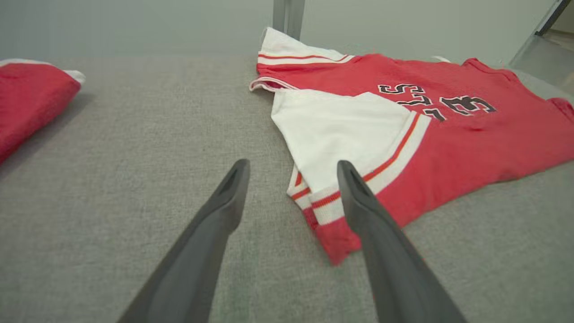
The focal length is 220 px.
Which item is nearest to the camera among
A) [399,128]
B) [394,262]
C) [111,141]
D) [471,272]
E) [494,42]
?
[394,262]

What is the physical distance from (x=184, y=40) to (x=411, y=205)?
0.641 meters

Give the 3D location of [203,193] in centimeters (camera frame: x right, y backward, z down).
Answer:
(-5.6, -14.9, 2.6)

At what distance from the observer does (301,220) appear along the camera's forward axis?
0.470 feet

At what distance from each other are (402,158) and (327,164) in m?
0.059

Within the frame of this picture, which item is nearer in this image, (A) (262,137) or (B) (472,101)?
(A) (262,137)

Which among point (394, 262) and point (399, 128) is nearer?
point (394, 262)

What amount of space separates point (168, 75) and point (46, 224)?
0.615ft

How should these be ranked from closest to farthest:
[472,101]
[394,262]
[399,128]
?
[394,262], [399,128], [472,101]

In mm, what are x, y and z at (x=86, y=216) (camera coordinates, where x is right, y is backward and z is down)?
(-123, -131, 38)

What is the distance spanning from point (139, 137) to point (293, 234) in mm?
148

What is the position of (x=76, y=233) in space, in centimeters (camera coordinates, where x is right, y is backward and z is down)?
(-12.4, -12.4, 4.6)

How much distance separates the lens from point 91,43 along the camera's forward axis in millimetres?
519

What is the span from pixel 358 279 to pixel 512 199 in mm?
159

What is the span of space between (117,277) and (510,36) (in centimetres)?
126.0

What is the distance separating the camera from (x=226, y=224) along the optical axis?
0.077 metres

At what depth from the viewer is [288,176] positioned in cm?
16.6

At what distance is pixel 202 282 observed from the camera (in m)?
0.060

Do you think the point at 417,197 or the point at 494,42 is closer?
the point at 417,197

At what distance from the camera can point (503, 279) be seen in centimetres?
13.3

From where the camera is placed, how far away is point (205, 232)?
0.068 metres

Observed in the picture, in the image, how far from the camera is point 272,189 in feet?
0.512

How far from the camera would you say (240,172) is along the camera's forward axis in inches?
3.76
